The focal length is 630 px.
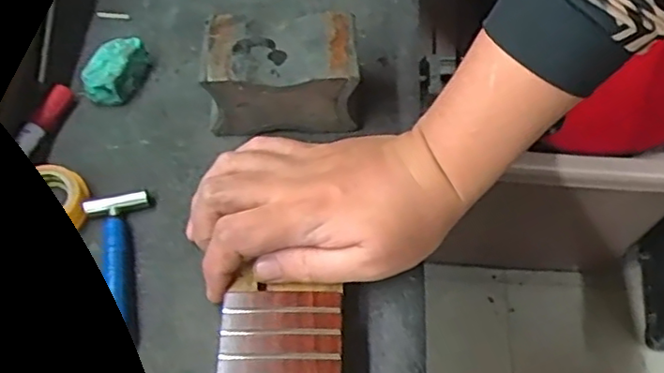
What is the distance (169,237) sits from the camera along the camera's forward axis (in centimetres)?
41.6

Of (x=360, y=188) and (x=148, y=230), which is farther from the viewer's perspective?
(x=148, y=230)

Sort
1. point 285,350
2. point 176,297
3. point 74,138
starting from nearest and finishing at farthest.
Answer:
point 285,350 → point 176,297 → point 74,138

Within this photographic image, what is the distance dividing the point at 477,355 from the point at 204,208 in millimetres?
903

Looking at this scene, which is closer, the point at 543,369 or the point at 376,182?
the point at 376,182

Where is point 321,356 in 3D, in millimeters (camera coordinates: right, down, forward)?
(-6, 90, 336)

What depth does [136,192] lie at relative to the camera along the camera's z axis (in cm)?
42.0

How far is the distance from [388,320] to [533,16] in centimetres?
18.9

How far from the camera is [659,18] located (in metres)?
0.302

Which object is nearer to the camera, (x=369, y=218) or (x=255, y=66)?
(x=369, y=218)

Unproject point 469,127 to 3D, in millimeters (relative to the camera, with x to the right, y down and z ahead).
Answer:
(77, -33, 355)

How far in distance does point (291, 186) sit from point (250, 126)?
0.313 feet

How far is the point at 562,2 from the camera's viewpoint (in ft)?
1.027

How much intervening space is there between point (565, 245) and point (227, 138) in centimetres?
89.5

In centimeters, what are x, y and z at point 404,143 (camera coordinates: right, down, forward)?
(4.5, -2.6, 39.0)

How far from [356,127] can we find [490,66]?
127 mm

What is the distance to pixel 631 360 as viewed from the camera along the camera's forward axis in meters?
1.126

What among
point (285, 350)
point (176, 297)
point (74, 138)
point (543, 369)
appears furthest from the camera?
point (543, 369)

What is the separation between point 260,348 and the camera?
33.8 centimetres

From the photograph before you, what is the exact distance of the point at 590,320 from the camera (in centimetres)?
117.3

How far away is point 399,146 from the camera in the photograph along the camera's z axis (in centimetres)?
39.0

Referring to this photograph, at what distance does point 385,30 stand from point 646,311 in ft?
2.921

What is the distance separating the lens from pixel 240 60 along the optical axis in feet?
1.391
